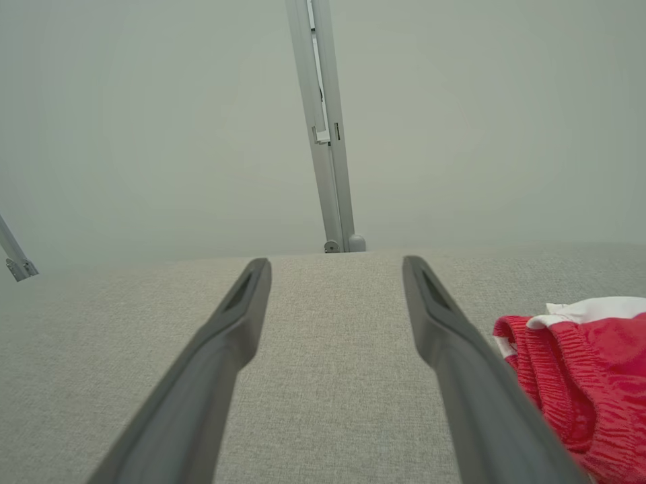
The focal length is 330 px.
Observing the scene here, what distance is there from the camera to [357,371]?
11.00 inches

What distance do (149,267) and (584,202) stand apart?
821 mm

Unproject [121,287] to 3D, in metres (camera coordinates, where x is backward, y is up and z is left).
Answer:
(-0.474, -0.066, 0.290)

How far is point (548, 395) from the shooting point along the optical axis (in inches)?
7.38

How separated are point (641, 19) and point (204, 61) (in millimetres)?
764

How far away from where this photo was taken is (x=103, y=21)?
25.52 inches

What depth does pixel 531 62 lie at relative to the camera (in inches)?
22.15

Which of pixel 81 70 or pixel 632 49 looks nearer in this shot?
pixel 632 49

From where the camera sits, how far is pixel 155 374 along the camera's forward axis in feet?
1.01

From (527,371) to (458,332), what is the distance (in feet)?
0.58

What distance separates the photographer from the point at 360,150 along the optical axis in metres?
0.69

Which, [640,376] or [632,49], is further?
[632,49]

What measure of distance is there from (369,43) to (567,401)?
615 millimetres

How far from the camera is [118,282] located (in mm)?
494

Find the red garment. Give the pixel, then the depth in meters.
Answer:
(640, 377), 0.178 meters

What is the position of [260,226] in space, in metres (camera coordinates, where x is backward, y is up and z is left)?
(-0.810, 0.035, 0.152)

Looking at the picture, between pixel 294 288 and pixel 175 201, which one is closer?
pixel 294 288

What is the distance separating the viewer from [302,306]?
368mm
